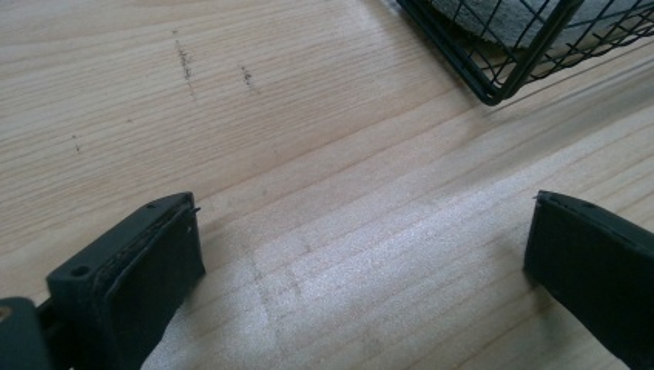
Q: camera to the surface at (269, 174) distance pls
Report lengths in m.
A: 0.113 m
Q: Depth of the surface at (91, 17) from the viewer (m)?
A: 0.148 m
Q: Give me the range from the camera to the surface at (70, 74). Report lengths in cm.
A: 13.3 cm
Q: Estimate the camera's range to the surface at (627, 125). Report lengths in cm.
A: 12.0 cm
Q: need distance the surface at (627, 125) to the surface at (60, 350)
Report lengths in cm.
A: 17.1 cm
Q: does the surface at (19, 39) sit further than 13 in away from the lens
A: no
